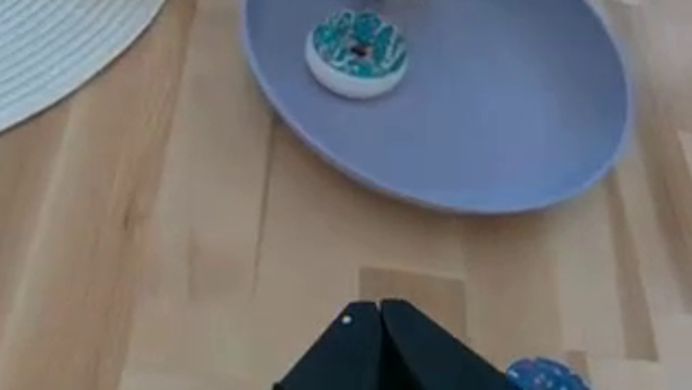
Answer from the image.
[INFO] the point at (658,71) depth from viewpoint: 42 centimeters.
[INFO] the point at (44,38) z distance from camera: 32 centimeters.
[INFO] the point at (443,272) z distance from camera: 30 centimeters.
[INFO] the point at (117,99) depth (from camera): 31 centimeters.
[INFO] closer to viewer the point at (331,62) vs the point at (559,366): The point at (559,366).
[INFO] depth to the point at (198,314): 27 centimeters.
